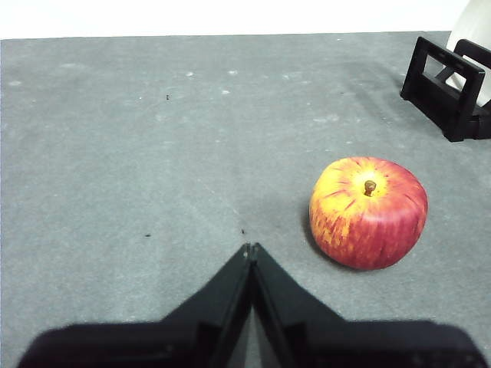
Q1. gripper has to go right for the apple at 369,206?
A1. yes

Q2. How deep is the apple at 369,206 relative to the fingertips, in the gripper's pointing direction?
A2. ~74 mm

